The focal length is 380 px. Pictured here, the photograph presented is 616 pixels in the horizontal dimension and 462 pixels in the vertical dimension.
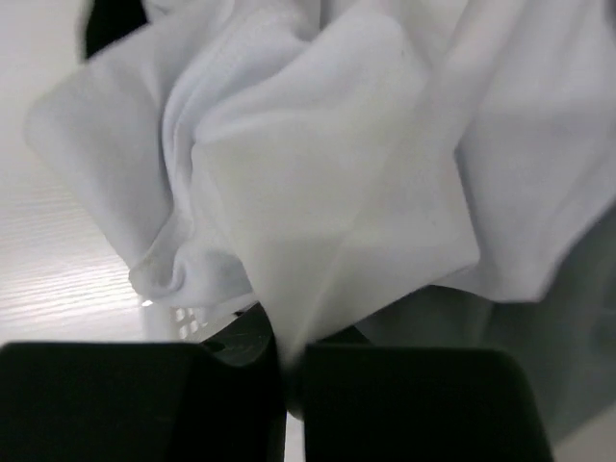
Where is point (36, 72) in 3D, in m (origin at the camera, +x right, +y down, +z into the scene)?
(-0.224, -0.124, 0.299)

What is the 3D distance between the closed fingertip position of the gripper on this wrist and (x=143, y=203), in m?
0.070

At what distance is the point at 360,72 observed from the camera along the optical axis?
0.127 metres

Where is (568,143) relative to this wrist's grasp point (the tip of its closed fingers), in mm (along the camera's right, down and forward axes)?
(121, -58, 22)

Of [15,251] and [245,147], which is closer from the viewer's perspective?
[245,147]

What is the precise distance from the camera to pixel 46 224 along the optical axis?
0.296 m

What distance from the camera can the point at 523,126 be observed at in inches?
6.55

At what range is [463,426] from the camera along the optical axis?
30 millimetres

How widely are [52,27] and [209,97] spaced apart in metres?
0.267

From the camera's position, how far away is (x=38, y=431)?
0.097 ft

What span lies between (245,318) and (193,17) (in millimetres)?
125

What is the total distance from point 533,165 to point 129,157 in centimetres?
17.4

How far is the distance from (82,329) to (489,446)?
1.114ft

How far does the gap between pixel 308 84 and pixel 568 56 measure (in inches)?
4.96

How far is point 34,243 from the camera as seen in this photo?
295 mm

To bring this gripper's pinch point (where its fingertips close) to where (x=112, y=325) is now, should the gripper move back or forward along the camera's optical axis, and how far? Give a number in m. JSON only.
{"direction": "forward", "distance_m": 0.150}

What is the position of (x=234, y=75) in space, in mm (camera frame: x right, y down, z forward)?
(-29, -54, 133)

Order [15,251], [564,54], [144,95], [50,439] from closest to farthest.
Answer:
[50,439] < [144,95] < [564,54] < [15,251]

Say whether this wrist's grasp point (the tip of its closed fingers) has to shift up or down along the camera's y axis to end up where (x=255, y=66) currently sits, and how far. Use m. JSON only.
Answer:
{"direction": "up", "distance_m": 0.076}

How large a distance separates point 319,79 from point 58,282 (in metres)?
0.282

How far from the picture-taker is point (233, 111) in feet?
0.419

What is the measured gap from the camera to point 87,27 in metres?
0.173

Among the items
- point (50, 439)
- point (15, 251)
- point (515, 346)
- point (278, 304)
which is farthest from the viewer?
point (15, 251)

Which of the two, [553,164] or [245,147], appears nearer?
[245,147]

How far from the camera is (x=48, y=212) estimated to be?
0.297m

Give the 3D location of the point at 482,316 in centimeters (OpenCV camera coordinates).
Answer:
(9.1, 4.8, 20.6)
